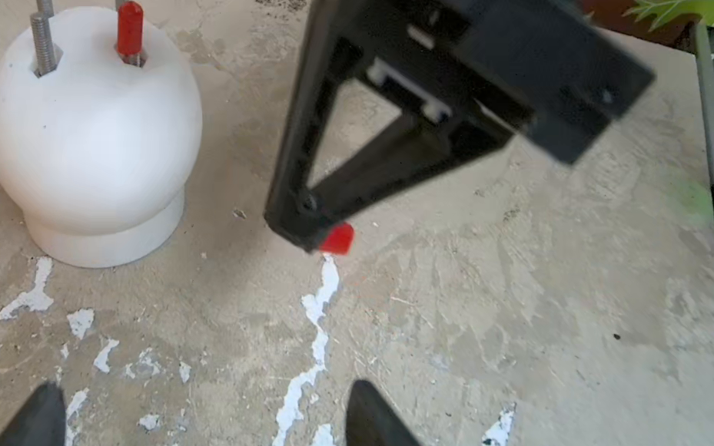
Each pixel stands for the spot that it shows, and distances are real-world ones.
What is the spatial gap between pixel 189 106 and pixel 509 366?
20.1 cm

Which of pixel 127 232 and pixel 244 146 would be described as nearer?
pixel 127 232

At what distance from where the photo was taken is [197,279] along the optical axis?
285mm

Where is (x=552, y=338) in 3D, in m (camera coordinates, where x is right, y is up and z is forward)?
(0.094, -0.051, 0.323)

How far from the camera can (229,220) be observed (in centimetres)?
31.7

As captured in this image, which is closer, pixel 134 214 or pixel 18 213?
pixel 134 214

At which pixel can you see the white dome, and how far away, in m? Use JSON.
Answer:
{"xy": [91, 138], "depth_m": 0.213}

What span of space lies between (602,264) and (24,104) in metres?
0.338

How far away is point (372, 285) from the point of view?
313 millimetres

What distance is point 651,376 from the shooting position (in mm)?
323

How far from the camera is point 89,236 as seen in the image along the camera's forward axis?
0.247 metres

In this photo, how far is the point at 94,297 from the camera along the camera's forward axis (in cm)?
26.0

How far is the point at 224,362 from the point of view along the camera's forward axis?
26.0 cm

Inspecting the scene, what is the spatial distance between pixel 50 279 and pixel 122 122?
103 mm

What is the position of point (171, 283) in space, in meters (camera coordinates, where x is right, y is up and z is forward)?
(-0.102, -0.032, 0.278)

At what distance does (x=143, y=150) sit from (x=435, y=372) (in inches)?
6.88

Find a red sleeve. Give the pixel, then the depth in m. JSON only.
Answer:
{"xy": [131, 29], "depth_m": 0.209}

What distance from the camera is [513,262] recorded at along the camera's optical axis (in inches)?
13.83
